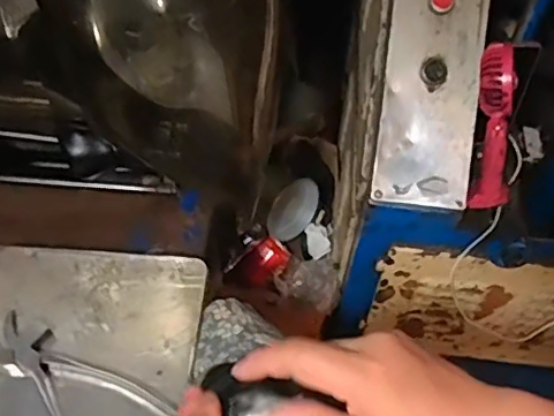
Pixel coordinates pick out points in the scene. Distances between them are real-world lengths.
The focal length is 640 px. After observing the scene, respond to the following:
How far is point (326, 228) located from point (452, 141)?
34.2cm

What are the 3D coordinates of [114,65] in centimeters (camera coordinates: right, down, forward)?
(-15.6, -13.7, 63.0)

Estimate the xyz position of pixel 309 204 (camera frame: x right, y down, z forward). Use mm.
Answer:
(56, -6, 1105)

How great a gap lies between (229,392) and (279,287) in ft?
2.312

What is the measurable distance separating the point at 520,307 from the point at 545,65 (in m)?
0.426

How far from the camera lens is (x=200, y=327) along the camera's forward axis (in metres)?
0.571

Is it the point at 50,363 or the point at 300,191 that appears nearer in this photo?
the point at 50,363

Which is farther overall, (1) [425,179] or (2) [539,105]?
(2) [539,105]

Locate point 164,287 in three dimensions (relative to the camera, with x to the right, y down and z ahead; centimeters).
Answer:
(-10.4, 7.3, 59.7)

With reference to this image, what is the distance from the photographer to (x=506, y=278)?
93.9 centimetres

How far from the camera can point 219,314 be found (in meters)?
0.576

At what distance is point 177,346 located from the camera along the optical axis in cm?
56.5

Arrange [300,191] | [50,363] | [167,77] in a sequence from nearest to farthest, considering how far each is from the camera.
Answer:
[50,363] → [167,77] → [300,191]

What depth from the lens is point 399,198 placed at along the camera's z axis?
0.840 meters

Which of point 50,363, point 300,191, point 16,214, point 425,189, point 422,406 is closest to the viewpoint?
point 422,406

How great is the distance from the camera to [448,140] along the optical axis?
2.755 feet

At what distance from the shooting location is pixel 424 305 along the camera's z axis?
0.992 metres

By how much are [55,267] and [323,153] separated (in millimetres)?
718

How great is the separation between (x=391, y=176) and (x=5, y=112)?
50.9cm

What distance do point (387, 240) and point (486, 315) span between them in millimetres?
240

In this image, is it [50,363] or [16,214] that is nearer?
[50,363]

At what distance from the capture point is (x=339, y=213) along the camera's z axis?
1.123 meters

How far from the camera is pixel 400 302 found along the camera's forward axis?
999 mm
